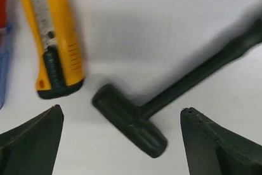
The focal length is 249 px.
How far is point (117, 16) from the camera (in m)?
0.17
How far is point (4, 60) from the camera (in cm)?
18.1
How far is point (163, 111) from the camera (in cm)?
21.1
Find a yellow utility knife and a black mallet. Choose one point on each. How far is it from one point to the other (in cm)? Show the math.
Yellow utility knife: at (49, 21), depth ≈ 16.5 cm
Black mallet: at (214, 59), depth ≈ 17.6 cm
Offset across the image ≈ 11.6 cm
Depth offset = 17.6 - 16.5 = 1.1 cm
Distance = √(offset across the image² + depth offset²) = √(11.6² + 1.1²) = 11.7 cm
